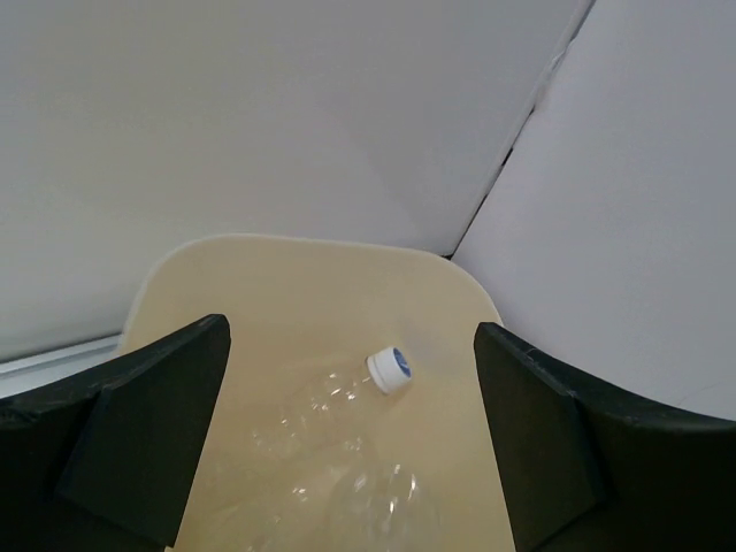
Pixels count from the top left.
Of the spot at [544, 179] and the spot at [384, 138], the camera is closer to the spot at [384, 138].
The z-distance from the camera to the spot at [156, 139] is 0.348 m.
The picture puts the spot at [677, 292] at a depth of 0.470 m.
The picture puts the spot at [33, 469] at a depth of 0.065 m.
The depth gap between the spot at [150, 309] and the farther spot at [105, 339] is 0.243 m.
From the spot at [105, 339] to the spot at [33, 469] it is 0.460 m.
